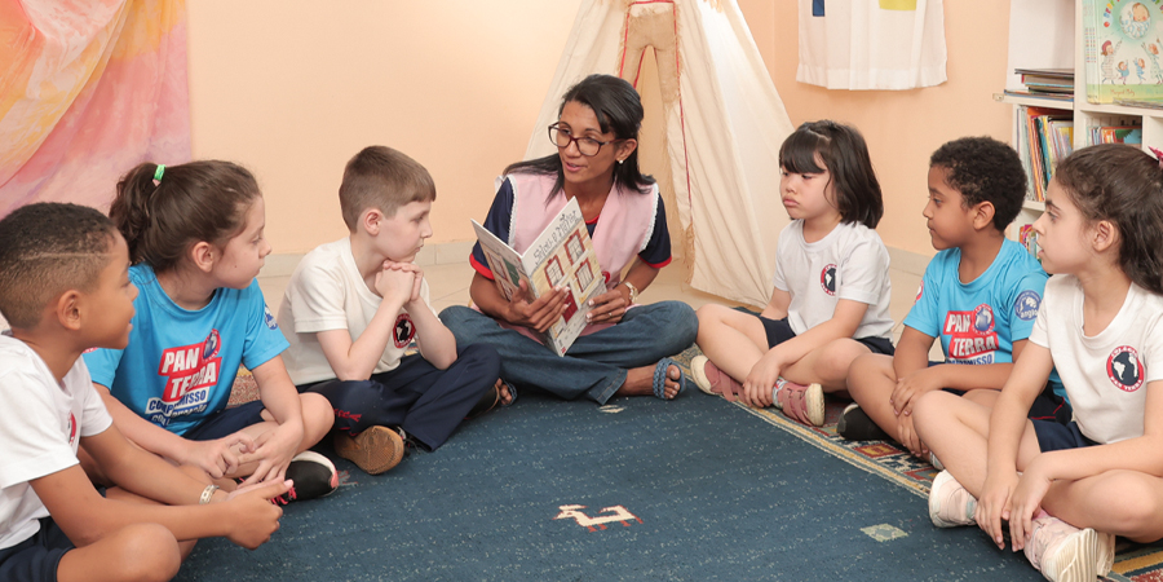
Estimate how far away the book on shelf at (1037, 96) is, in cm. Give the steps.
Opposite edges: (1003, 94), (1073, 96)
True size ≈ 16.1 cm
Size in the image = √((1073 - 1003)² + (96 - 94)²) = 70 px
Focal length ≈ 960 px
Distance = focal length × true size / size in the image = 960 × 16.1 / 70 = 220.8 cm
